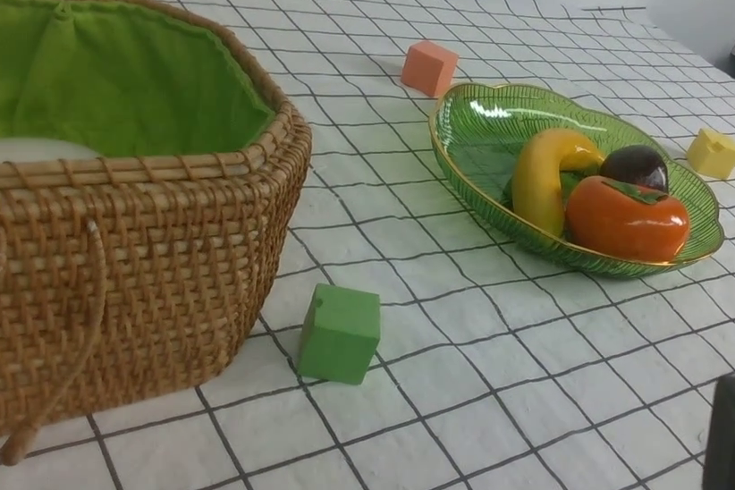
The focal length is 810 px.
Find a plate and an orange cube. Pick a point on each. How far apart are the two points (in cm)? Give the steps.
Plate: at (487, 117), depth ≈ 70.7 cm
Orange cube: at (432, 61), depth ≈ 74.7 cm
Difference across the image ≈ 7.7 cm
Depth difference = 74.7 - 70.7 = 4.0 cm
Total distance = sqrt(difference across the image^2 + depth difference^2) = sqrt(7.7^2 + 4.0^2) = 8.7 cm
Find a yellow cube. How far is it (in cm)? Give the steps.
Location: (713, 150)
Opposite edges: (693, 142), (734, 166)
Size in pixels = sqrt((734 - 693)^2 + (166 - 142)^2) = 48 px
Actual size ≈ 4.9 cm
Depth = focal length * actual size / size in pixels = 810 * 4.9 / 48 = 82.7 cm
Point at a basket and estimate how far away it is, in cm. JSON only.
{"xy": [90, 266], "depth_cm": 30.5}
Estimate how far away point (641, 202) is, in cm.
56.4
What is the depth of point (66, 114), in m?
0.424
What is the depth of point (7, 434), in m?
0.336
